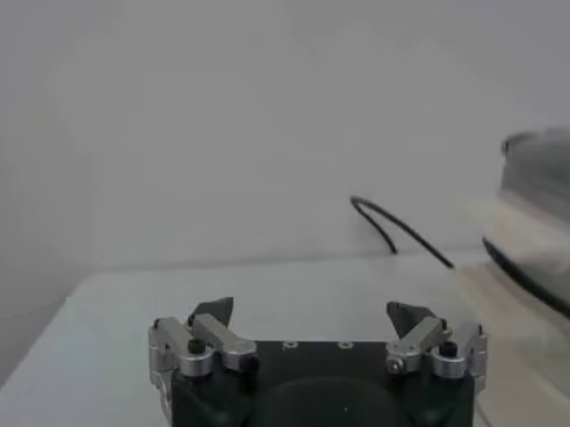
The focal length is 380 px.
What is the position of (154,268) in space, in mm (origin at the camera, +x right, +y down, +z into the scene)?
(-190, 81, 562)

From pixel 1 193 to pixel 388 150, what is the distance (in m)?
0.52

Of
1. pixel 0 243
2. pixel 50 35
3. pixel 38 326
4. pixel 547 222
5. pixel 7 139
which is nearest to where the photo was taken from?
pixel 547 222

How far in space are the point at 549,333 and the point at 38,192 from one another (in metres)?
0.57

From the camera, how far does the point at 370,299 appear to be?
0.49 m

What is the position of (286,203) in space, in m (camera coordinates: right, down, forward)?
(0.002, -0.014, 0.546)

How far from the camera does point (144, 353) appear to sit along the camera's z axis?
0.41 metres

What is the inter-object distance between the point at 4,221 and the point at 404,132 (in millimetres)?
553

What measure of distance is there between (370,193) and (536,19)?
29.8 cm

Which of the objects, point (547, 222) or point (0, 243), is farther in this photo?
point (0, 243)

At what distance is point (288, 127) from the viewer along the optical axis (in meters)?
0.51

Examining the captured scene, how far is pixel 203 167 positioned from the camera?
0.51 meters

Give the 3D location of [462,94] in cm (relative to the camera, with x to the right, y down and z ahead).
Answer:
(23.7, -15.8, 50.2)

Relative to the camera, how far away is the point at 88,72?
45.9 cm

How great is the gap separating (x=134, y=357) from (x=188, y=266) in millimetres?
180

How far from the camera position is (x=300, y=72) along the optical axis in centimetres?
47.8

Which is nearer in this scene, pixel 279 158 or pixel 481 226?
pixel 481 226

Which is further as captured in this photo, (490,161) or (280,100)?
(490,161)

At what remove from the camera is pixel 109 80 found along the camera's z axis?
0.47 m

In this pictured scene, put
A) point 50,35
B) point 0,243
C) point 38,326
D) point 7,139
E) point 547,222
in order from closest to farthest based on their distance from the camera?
1. point 547,222
2. point 50,35
3. point 7,139
4. point 0,243
5. point 38,326

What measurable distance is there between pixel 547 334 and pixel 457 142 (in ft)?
1.17

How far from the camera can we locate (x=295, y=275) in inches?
21.51

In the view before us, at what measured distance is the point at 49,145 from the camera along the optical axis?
1.593 feet
